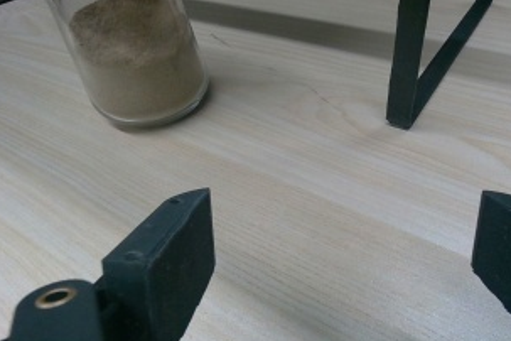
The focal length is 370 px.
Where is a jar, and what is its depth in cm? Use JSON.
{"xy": [122, 21], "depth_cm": 8.8}
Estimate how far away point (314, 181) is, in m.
0.087
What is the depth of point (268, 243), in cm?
7.5
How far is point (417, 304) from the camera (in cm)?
6.5
